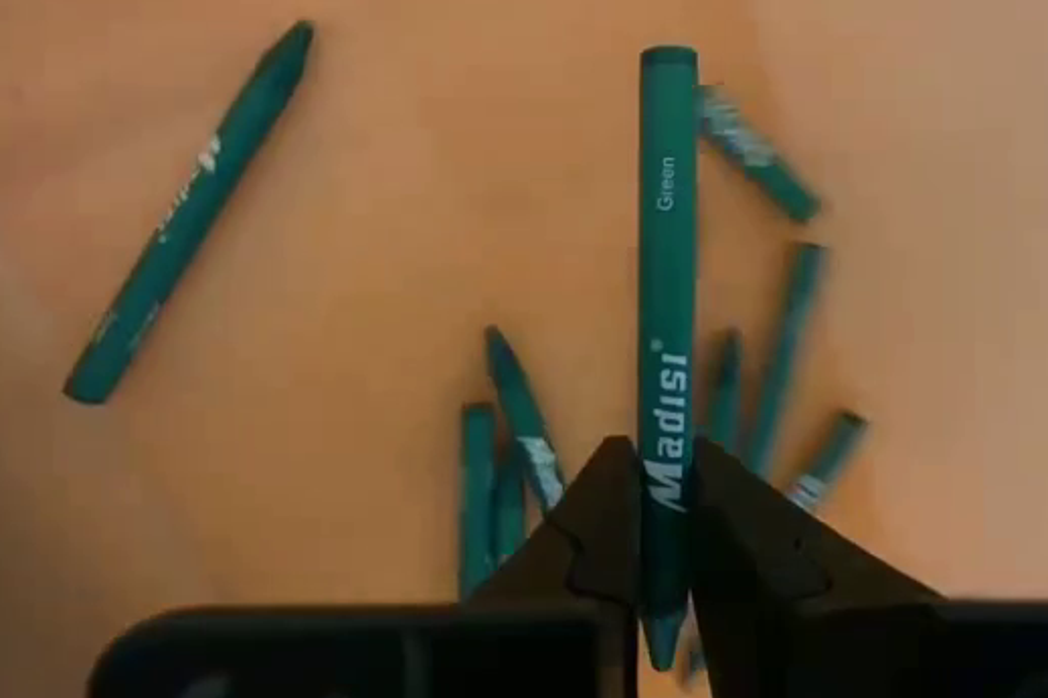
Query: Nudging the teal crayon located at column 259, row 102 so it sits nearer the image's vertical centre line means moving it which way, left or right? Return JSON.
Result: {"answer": "right"}
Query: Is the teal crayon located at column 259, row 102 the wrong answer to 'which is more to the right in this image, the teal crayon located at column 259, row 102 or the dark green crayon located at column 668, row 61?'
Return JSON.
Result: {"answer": "yes"}
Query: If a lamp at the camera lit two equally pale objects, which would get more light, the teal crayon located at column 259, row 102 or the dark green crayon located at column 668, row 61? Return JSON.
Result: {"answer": "the dark green crayon"}
